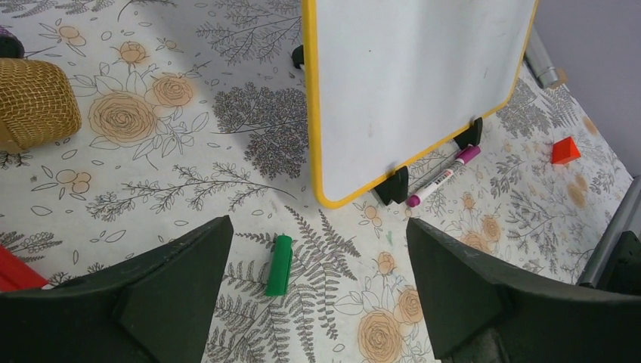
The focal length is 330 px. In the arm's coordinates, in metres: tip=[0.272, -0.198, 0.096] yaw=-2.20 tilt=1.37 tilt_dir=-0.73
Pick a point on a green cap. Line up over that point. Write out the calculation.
Green cap: pixel (281, 260)
Where the gripper would land: (260, 265)
Gap right in the picture: about 0.011 m
Gap up in the picture: about 0.003 m
Picture right, in the arm's axes = (cos(yaw), sin(yaw)) = (cos(-2.20), sin(-2.20)) = (-0.589, -0.808)
Picture up, in the arm's axes = (-sin(yaw), cos(yaw)) = (0.808, -0.589)
Move = gap right * picture right + gap up * picture up = 0.011 * (-0.589, -0.808) + 0.003 * (0.808, -0.589) = (-0.004, -0.011) m
Goal = tip + move = (0.272, -0.198) + (-0.004, -0.011) = (0.268, -0.209) m
Length of the move = sqrt((-0.004)^2 + (-0.011)^2) = 0.012 m
Already lined up (within 0.02 m)? 0.012 < 0.02, so yes
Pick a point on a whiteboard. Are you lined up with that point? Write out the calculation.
Whiteboard: pixel (413, 60)
Where the gripper would land: (260, 265)
Gap right in the picture: about 0.075 m
Gap up in the picture: about 0.140 m
Picture right, in the arm's axes = (cos(yaw), sin(yaw)) = (cos(-2.20), sin(-2.20)) = (-0.589, -0.808)
Picture up, in the arm's axes = (-sin(yaw), cos(yaw)) = (0.808, -0.589)
Move = gap right * picture right + gap up * picture up = 0.075 * (-0.589, -0.808) + 0.140 * (0.808, -0.589) = (0.069, -0.143) m
Goal = tip + move = (0.272, -0.198) + (0.069, -0.143) = (0.341, -0.341) m
Length of the move = sqrt(0.069^2 + (-0.143)^2) = 0.159 m
Lined up (within 0.02 m)? 0.159 >= 0.02, so no
